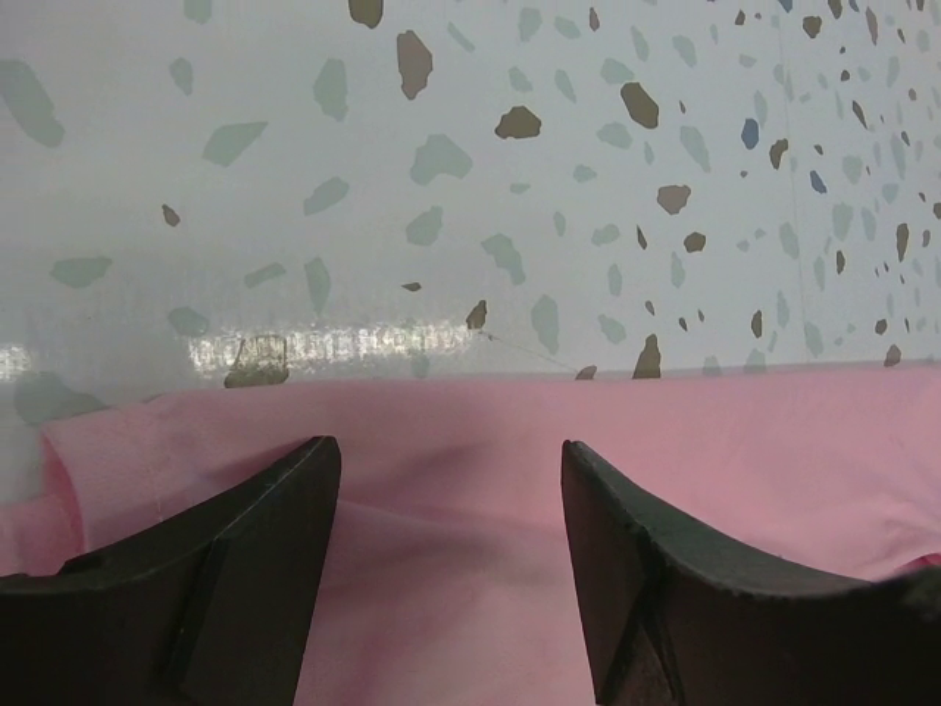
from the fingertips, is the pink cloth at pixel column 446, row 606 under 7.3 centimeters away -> Yes.
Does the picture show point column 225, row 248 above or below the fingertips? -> Above.
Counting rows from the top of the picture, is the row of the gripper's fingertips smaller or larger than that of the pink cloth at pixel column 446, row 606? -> Smaller.
